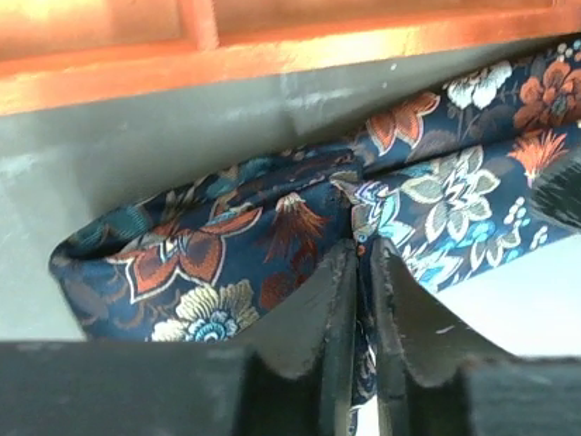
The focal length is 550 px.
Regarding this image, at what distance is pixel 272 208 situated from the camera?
0.145 metres

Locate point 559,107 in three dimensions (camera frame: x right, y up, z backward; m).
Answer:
(0.093, 0.038, -0.179)

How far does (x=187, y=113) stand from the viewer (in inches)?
6.25

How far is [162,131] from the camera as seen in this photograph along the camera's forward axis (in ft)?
0.521

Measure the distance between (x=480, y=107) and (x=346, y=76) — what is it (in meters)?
0.046

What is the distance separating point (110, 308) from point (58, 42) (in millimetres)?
67

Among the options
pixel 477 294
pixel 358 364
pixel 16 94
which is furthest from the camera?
pixel 477 294

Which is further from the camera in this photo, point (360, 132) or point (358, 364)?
point (360, 132)

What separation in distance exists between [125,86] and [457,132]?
0.352 ft

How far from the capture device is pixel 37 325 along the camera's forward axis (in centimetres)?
17.1

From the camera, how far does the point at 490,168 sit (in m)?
0.173

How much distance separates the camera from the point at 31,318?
0.170 metres

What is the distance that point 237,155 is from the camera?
0.167 meters

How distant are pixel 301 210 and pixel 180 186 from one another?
3.9 centimetres

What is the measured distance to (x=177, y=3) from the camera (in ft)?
0.475

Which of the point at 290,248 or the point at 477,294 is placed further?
the point at 477,294

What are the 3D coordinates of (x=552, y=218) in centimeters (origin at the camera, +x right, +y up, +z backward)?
(7.2, 0.0, -14.4)

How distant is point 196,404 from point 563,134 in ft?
0.569

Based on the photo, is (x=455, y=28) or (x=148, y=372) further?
(x=455, y=28)

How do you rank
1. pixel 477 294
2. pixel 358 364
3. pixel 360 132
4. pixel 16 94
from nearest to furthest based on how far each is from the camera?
pixel 16 94
pixel 358 364
pixel 360 132
pixel 477 294

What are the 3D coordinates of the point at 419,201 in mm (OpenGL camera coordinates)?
(41, 5, -171)

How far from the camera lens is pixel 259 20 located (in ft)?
0.495

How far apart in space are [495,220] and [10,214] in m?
0.145
